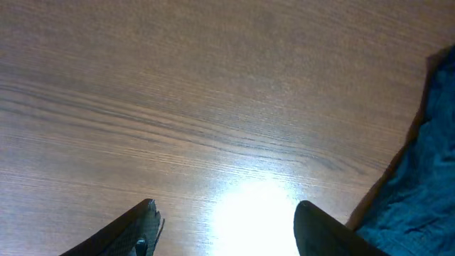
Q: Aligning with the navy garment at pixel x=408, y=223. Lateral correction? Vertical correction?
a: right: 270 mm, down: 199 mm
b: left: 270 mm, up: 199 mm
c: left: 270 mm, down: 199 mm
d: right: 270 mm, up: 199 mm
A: a
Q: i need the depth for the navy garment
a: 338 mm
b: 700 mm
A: a
